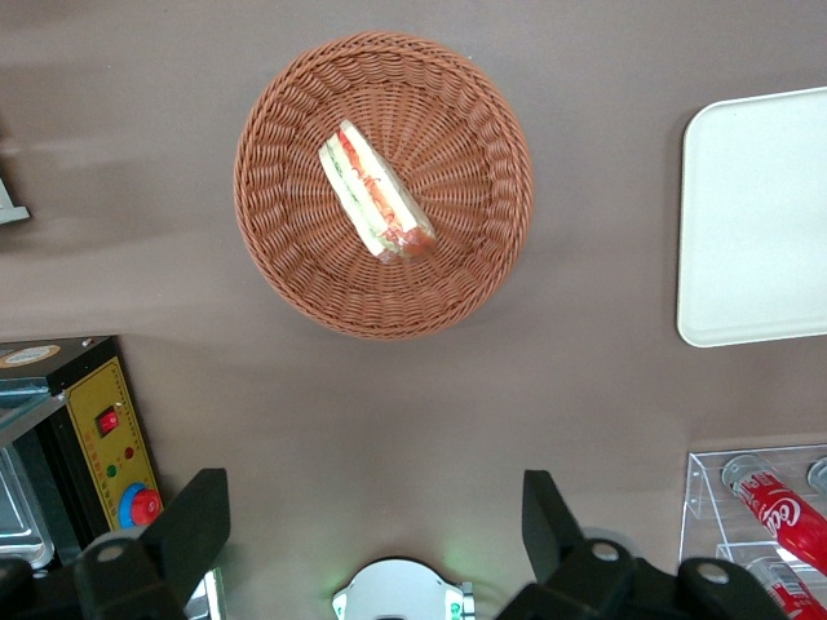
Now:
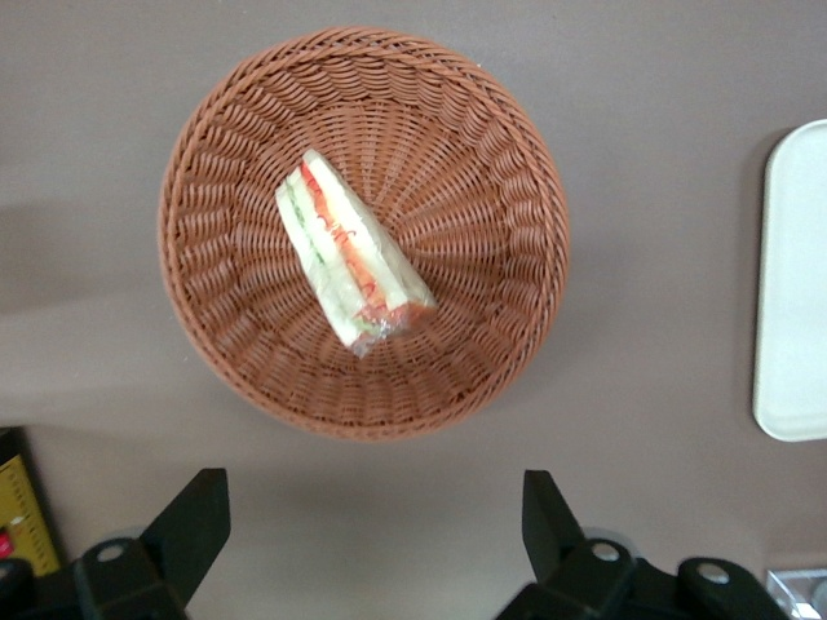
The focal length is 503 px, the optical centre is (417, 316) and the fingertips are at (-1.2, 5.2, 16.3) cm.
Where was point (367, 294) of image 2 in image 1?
[389, 221]
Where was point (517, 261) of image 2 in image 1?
[497, 205]
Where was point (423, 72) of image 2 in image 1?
[428, 64]
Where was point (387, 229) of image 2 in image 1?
[401, 180]
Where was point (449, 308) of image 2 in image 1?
[446, 241]
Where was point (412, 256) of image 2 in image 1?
[419, 201]
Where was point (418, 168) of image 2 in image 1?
[424, 135]
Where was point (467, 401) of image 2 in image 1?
[458, 308]
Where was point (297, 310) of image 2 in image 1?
[332, 243]
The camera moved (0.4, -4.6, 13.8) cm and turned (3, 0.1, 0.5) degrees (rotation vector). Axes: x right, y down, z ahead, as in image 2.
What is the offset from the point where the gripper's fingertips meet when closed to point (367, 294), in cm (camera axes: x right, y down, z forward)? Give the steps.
In image 1: (389, 221)
Lens distortion: small
Corrected for the turn = (389, 221) rotated by (-3, -0.1, -0.5) degrees = (388, 248)
Disparity in y = 248 − 294 = -46 px
Pixels from centre = 248 − 316 = -68 px
Depth = (focal length × move down − pixels from centre × move ahead) / disparity = (503 × (-4.6) − (-68) × 13.8) / (-46) = (-2313.8 − (-938.4)) / (-46) = -1375.4 / (-46) = 29.9 cm
Right of the camera = (x − centre x) × depth / focal length = (367 − 417) × 29.9 / 503 = -3.0 cm
Down from the camera = (y − centre y) × depth / focal length = (294 − 316) × 29.9 / 503 = -1.3 cm
Offset = (right, down, depth) − fingertips = (-3.0, -1.3, 29.9) − (-1.2, 5.2, 16.3) = (-1.8, -6.5, 13.6) cm
Between the fingers? no
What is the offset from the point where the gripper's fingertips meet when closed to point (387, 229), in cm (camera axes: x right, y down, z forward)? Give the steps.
In image 1: (401, 180)
Lens distortion: small
Corrected for the turn = (401, 180) rotated by (-3, -0.1, -0.5) degrees = (399, 208)
Disparity in y = 208 − 229 = -21 px
Pixels from centre = 208 − 316 = -108 px
Depth = (focal length × move down − pixels from centre × move ahead) / disparity = (503 × (-4.6) − (-108) × 13.8) / (-21) = (-2313.8 − (-1490.4)) / (-21) = -823.4 / (-21) = 39.2 cm
Right of the camera = (x − centre x) × depth / focal length = (387 − 417) × 39.2 / 503 = -2.3 cm
Down from the camera = (y − centre y) × depth / focal length = (229 − 316) × 39.2 / 503 = -6.8 cm
Offset = (right, down, depth) − fingertips = (-2.3, -6.8, 39.2) − (-1.2, 5.2, 16.3) = (-1.1, -12.0, 22.9) cm
Between the fingers? no
